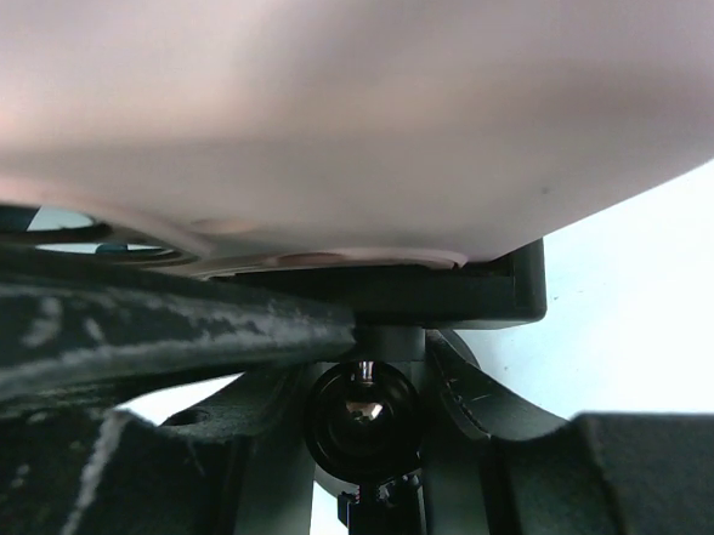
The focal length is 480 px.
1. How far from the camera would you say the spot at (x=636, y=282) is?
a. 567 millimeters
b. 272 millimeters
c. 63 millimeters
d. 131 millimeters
b.
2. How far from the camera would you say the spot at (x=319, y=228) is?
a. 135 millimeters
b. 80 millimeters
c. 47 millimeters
b.
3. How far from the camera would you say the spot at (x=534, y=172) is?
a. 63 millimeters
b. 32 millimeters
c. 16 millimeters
a.
